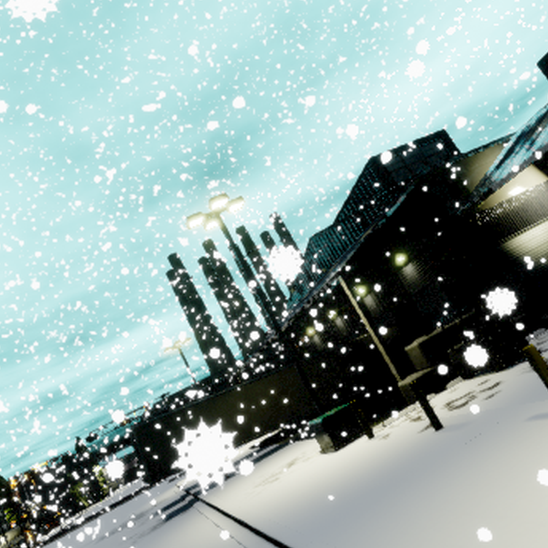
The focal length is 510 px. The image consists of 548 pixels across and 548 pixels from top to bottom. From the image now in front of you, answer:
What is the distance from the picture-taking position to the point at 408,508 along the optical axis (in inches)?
306

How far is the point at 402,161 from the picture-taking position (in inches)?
1063

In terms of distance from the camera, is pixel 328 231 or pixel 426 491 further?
pixel 328 231

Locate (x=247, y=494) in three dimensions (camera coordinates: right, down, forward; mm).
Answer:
(-938, 7337, 16801)

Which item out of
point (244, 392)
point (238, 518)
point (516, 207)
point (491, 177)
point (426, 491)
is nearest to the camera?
point (426, 491)

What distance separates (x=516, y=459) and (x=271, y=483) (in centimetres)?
1054

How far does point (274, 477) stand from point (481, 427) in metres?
9.23

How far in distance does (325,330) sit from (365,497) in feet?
93.3

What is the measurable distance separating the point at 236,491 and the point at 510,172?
50.1 feet

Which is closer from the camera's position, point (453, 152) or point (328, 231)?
point (453, 152)

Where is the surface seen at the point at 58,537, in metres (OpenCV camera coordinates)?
(-24.51, 29.77, 55.54)

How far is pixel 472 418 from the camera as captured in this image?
11.4 metres

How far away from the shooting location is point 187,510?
23.0 metres

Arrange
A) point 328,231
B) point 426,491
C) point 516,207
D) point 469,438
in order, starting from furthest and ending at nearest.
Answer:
1. point 328,231
2. point 516,207
3. point 469,438
4. point 426,491

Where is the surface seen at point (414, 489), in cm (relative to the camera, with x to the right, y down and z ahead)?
(228, 356, 853)

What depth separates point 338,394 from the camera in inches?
1063

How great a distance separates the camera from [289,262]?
5.82 feet

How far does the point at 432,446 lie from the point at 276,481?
23.7 feet

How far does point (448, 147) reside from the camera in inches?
1098

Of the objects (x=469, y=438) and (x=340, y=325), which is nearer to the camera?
(x=469, y=438)

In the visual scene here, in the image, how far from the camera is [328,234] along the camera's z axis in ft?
105

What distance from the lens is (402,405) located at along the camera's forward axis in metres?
25.7

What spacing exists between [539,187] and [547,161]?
1.30 m
